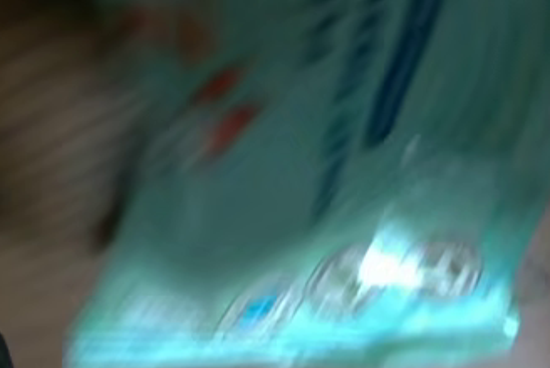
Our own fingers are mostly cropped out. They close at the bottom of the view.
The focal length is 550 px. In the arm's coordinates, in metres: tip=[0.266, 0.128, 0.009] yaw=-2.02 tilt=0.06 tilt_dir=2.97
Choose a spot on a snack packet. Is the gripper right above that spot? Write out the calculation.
Snack packet: at (371, 2)
Where the gripper would land: (269, 285)
Error right in the picture: about 0.015 m
Error up in the picture: about 0.058 m
Picture right, in the arm's axes = (cos(yaw), sin(yaw)) = (cos(-2.02), sin(-2.02)) = (-0.434, -0.901)
Picture up, in the arm's axes = (-sin(yaw), cos(yaw)) = (0.901, -0.434)
Move = error right * picture right + error up * picture up = 0.015 * (-0.434, -0.901) + 0.058 * (0.901, -0.434) = (0.046, -0.039) m
Goal = tip + move = (0.266, 0.128) + (0.046, -0.039) = (0.312, 0.089) m
Distance to move = sqrt(0.046^2 + (-0.039)^2) = 0.060 m
Lined up (within 0.02 m)? 0.060 >= 0.02, so no
